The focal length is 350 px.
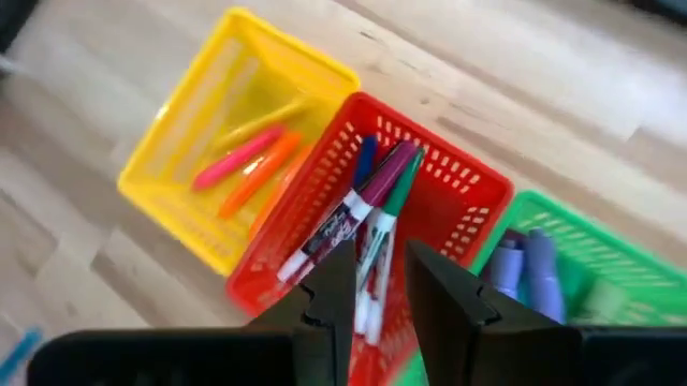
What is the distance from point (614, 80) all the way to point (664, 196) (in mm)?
85

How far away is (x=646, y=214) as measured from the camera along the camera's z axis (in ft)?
0.74

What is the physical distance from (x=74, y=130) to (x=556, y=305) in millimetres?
416

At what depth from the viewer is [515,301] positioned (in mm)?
66

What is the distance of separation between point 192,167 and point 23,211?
188 millimetres

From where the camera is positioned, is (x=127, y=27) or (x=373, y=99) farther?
(x=127, y=27)

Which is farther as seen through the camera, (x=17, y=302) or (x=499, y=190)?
(x=17, y=302)

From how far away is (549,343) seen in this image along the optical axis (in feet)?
0.13

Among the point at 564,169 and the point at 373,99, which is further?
the point at 564,169

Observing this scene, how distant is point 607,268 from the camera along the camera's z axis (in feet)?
0.68

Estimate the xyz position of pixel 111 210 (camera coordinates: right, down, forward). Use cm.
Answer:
(-21.1, 1.6, 30.5)

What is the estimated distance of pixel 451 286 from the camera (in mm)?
72

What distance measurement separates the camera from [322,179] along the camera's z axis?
0.24m

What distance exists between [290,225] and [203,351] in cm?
20.4

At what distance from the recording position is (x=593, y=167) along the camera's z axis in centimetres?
23.6

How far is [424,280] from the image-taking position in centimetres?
8.3

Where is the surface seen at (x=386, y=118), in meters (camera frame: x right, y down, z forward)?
(0.023, -0.045, 0.212)

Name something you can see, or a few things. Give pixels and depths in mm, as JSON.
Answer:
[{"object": "red basket", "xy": [471, 214], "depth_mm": 227}]
